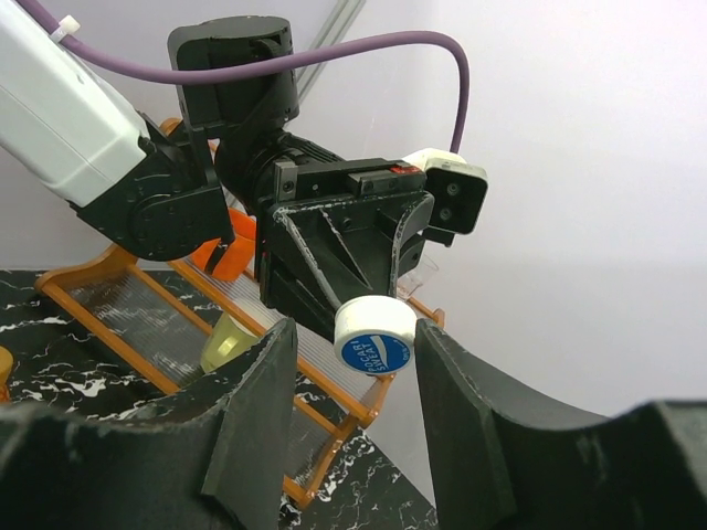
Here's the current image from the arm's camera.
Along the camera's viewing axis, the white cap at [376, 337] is 0.15 meters out.
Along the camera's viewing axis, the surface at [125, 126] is 0.23 meters out.
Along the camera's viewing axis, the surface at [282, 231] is 0.20 meters out.
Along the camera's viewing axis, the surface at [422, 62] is 0.78 meters out.
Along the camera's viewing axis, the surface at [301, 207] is 0.20 meters out.
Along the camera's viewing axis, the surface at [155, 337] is 0.70 meters out.
